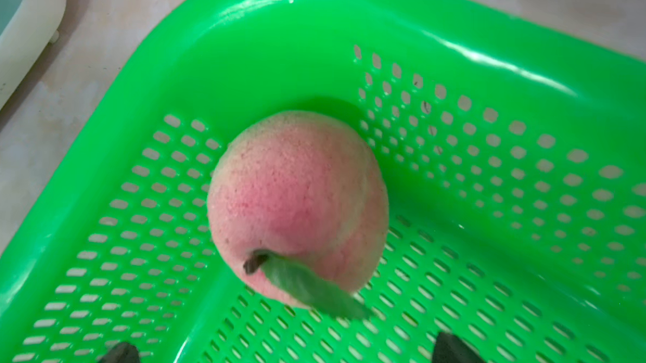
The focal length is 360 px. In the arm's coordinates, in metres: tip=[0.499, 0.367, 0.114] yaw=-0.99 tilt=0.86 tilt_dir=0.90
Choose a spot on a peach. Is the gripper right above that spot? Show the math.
Peach: at (299, 194)
Going straight down, the gripper lands at: (350, 331)
Offset right in the picture ≈ -0.001 m
Offset up in the picture ≈ 0.045 m
Picture right, in the arm's axes = (cos(yaw), sin(yaw)) = (cos(-0.99), sin(-0.99)) = (0.549, -0.836)
Picture up, in the arm's axes = (-sin(yaw), cos(yaw)) = (0.836, 0.549)
Move = offset right * picture right + offset up * picture up = -0.001 * (0.549, -0.836) + 0.045 * (0.836, 0.549) = (0.037, 0.026) m
Goal = tip + move = (0.499, 0.367) + (0.037, 0.026) = (0.536, 0.393) m
Distance to move = sqrt(0.037^2 + 0.026^2) = 0.045 m
Lined up (within 0.02 m)? 0.045 >= 0.02, so no
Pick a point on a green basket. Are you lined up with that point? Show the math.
Green basket: at (602, 239)
Going straight down, the gripper lands at: (350, 331)
Offset right in the picture ≈ 0.087 m
Offset up in the picture ≈ 0.031 m
Picture right, in the arm's axes = (cos(yaw), sin(yaw)) = (cos(-0.99), sin(-0.99)) = (0.549, -0.836)
Picture up, in the arm's axes = (-sin(yaw), cos(yaw)) = (0.836, 0.549)
Move = offset right * picture right + offset up * picture up = 0.087 * (0.549, -0.836) + 0.031 * (0.836, 0.549) = (0.074, -0.056) m
Goal = tip + move = (0.499, 0.367) + (0.074, -0.056) = (0.573, 0.311) m
Distance to move = sqrt(0.074^2 + (-0.056)^2) = 0.093 m
Lined up (within 0.02 m)? 0.093 >= 0.02, so no
